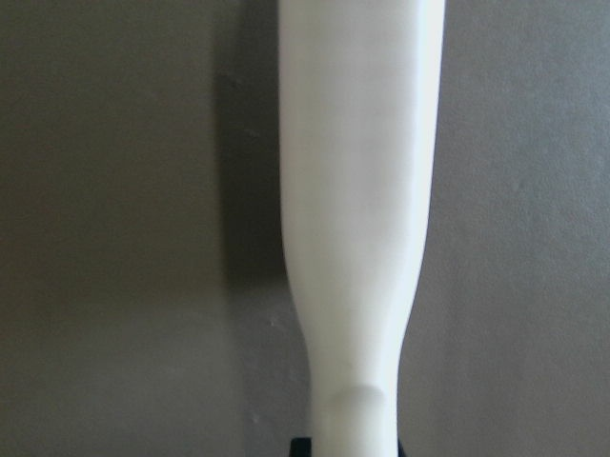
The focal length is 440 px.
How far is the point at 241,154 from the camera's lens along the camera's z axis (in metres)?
0.167

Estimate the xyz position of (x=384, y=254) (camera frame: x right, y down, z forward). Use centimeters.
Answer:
(2.1, 0.7, 11.8)

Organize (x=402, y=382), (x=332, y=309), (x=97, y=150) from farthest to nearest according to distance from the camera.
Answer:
(x=402, y=382) → (x=97, y=150) → (x=332, y=309)

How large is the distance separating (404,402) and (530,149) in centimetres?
11.5

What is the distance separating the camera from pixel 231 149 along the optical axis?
0.167 m

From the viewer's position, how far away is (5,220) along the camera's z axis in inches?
6.42

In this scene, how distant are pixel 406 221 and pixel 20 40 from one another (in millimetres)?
150

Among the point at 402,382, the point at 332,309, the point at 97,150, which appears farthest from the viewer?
the point at 402,382

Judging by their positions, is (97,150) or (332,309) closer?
(332,309)

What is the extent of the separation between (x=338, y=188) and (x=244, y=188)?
6.2 centimetres

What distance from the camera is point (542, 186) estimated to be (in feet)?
0.584

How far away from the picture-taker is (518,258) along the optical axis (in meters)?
0.181

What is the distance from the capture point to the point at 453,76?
6.71 inches

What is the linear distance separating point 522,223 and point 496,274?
0.023 metres

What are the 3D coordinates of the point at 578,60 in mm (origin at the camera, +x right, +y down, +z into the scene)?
(107, -66, 173)

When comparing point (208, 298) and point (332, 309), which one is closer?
point (332, 309)

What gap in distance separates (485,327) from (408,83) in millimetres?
113

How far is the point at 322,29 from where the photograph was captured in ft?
0.380

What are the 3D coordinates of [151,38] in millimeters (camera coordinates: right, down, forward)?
(-56, -69, 160)

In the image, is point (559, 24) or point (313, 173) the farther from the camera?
point (559, 24)

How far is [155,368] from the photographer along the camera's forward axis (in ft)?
0.569

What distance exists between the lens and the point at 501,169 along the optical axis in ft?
0.577

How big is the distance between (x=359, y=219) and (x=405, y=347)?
0.285 feet
